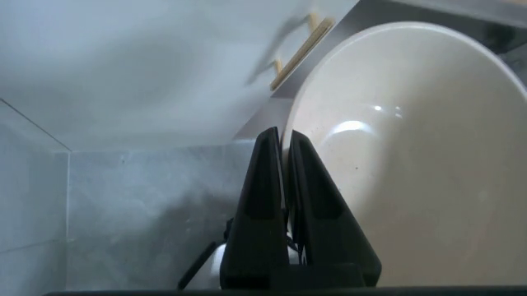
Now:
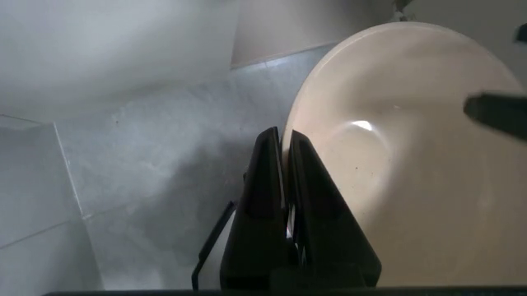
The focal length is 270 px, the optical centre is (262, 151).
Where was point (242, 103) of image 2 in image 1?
[228, 166]
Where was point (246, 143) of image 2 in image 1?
[225, 198]
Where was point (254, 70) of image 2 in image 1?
[242, 142]
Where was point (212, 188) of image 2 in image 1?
[190, 233]
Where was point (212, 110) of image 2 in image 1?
[203, 167]
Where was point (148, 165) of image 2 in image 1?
[140, 203]
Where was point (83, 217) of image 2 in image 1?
[67, 240]
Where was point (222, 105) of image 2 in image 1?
[212, 165]
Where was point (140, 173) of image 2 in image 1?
[131, 208]
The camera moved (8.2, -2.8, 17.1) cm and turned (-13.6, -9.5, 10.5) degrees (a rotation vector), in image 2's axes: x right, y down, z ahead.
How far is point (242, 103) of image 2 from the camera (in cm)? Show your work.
Match in image 1: (228, 166)
Lens distortion: small
Without the rotation = (228, 166) rotated by (13.6, 9.5, -10.5) degrees = (270, 104)
Parallax in x = 270 - 242 = 28 px
Pixels from centre = 270 - 262 = 8 px
Depth = (focal length * move right - pixels from centre * move ahead) / parallax = (270 * 8.2 - 8 * 17.1) / 28 = (2214 - 136.8) / 28 = 2077.2 / 28 = 74.2 cm
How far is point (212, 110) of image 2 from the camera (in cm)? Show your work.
Match in image 1: (203, 167)
Lens distortion: small
Without the rotation = (203, 167) rotated by (13.6, 9.5, -10.5) degrees = (246, 109)
Parallax in x = 246 - 212 = 34 px
Pixels from centre = 246 - 262 = -16 px
Depth = (focal length * move right - pixels from centre * move ahead) / parallax = (270 * 8.2 - (-16) * 17.1) / 34 = (2214 - (-273.6)) / 34 = 2487.6 / 34 = 73.2 cm
